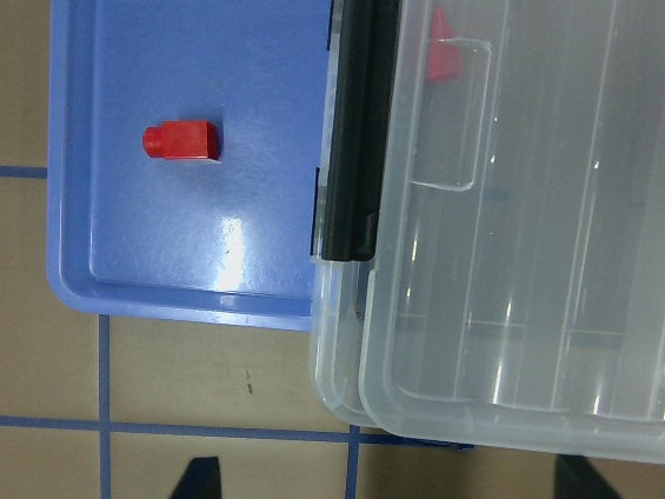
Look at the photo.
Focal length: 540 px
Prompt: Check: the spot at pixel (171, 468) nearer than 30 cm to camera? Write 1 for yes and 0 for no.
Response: 0

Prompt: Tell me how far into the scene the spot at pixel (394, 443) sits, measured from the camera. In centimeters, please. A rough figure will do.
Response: 52 cm

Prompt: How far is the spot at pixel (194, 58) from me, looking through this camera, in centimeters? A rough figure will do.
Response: 48 cm

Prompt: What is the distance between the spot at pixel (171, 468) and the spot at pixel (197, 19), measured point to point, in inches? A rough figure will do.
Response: 16 in

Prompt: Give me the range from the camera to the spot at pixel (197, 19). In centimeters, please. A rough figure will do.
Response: 48 cm

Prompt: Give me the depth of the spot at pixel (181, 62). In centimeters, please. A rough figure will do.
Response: 48 cm

